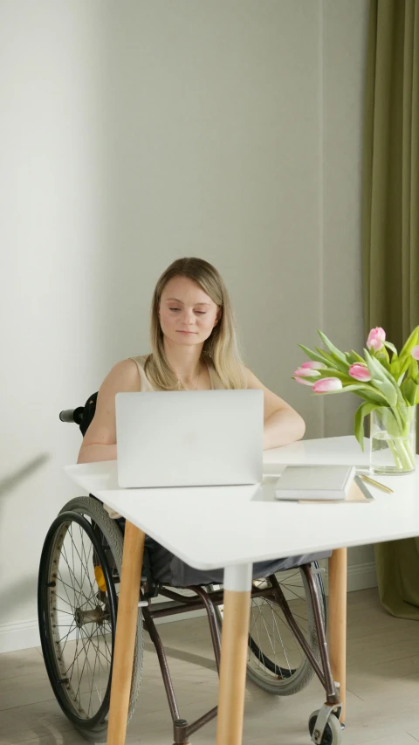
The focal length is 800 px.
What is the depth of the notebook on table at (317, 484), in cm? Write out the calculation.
Endpoints: (274, 495), (372, 495)
Actual size ≈ 19.1 cm
Size in the image = 372 - 274 = 98 px
Depth = focal length * actual size / size in the image = 800 * 19.1 / 98 = 155.9 cm
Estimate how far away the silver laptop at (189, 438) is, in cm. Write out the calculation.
Endpoints: (116, 440), (262, 437)
Actual size ≈ 28.6 cm
Size in the image = sqrt((262 - 116)^2 + (440 - 437)^2) = 146 px
Depth = focal length * actual size / size in the image = 800 * 28.6 / 146 = 156.7 cm
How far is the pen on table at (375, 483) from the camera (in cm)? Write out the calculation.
Endpoints: (359, 475), (392, 493)
Actual size ≈ 7.7 cm
Size in the image = sqrt((392 - 359)^2 + (493 - 475)^2) = 38 px
Depth = focal length * actual size / size in the image = 800 * 7.7 / 38 = 162.1 cm
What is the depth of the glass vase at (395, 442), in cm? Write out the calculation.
Endpoints: (385, 408), (385, 475)
Actual size ≈ 14.4 cm
Size in the image = 475 - 408 = 67 px
Depth = focal length * actual size / size in the image = 800 * 14.4 / 67 = 171.9 cm
